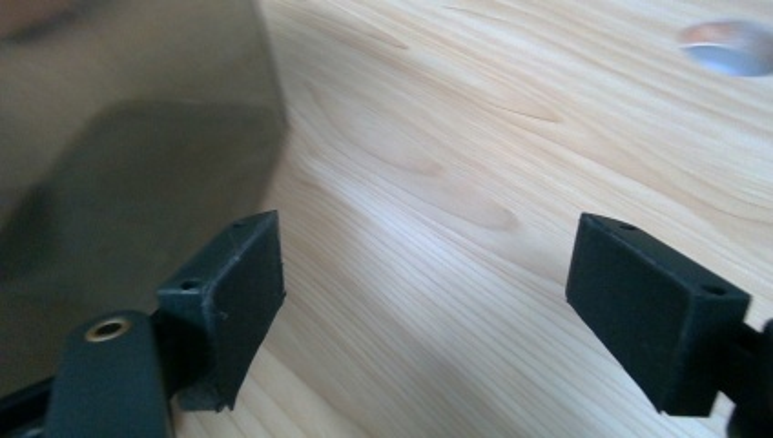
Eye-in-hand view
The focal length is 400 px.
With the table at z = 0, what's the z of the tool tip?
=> 4.7 centimeters.
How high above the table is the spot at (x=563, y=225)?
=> 0.0 centimeters.
